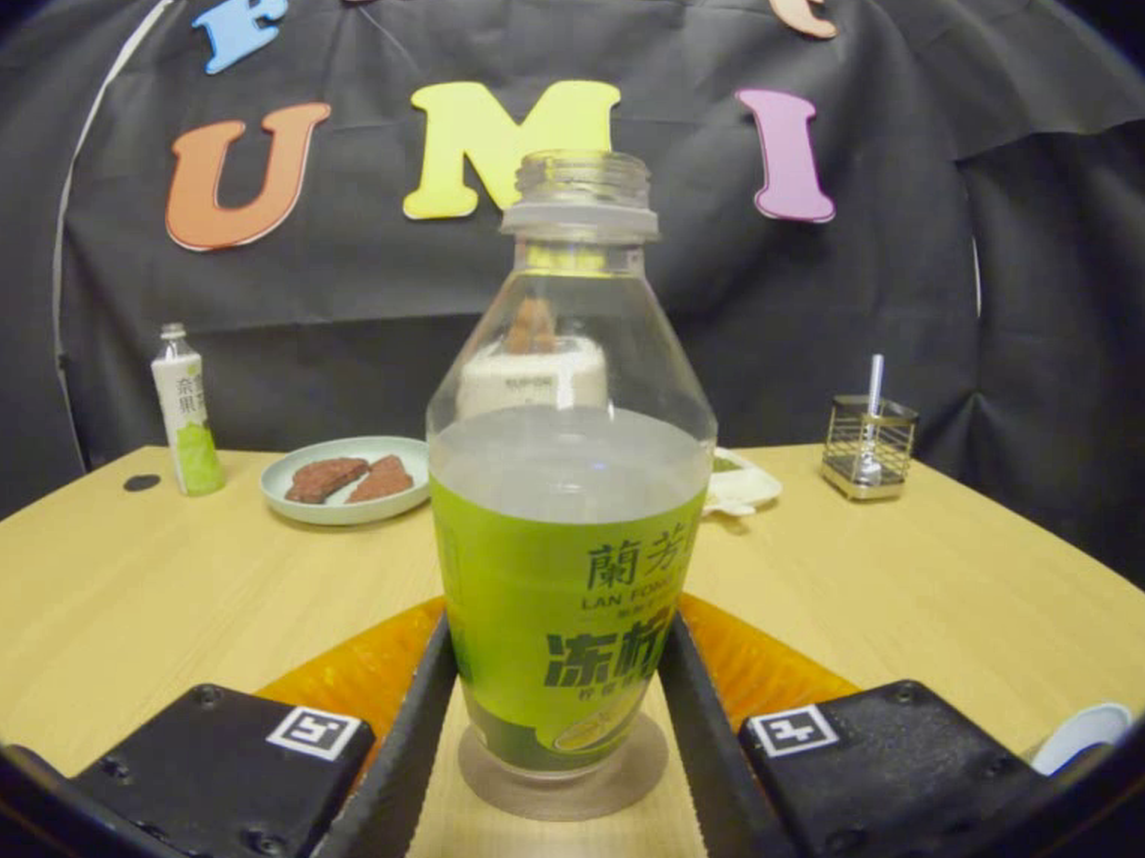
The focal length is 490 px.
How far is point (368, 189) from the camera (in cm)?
61.4
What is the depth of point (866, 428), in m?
0.409
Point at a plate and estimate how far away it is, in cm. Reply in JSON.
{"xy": [372, 447], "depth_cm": 53.8}
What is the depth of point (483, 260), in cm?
65.2
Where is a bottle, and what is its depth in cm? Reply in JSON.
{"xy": [572, 425], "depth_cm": 8.1}
